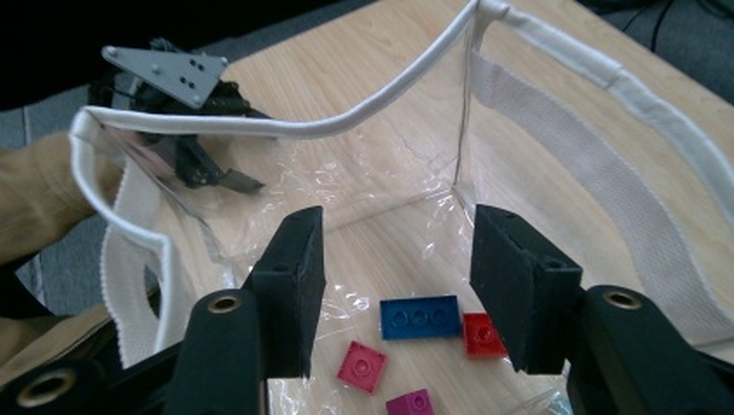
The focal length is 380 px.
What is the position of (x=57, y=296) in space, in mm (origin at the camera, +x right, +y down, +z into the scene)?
(-878, 254, 1063)

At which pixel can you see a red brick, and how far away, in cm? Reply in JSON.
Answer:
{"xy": [483, 336], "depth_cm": 28.9}

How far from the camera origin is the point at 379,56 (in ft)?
1.571

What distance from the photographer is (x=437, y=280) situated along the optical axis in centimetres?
33.3

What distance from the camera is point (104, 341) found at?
38.4cm

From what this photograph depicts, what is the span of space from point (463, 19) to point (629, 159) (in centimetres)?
29.6

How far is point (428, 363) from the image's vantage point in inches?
11.82

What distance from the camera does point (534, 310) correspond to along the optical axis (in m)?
0.072

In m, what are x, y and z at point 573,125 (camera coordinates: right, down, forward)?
(0.113, -0.045, 0.204)

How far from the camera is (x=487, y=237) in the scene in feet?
0.304

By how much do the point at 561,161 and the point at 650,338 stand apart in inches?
7.01

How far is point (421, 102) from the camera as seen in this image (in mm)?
435

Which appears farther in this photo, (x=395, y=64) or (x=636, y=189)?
(x=395, y=64)

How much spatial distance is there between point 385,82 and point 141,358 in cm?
38.4

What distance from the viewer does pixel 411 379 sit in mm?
296

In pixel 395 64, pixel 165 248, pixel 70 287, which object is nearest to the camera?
pixel 165 248

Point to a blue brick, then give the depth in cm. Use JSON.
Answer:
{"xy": [419, 317], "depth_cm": 30.7}

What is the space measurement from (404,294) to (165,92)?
0.830 ft

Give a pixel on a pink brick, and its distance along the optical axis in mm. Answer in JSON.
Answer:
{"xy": [364, 365], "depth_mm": 295}

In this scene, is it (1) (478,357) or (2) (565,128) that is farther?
(1) (478,357)
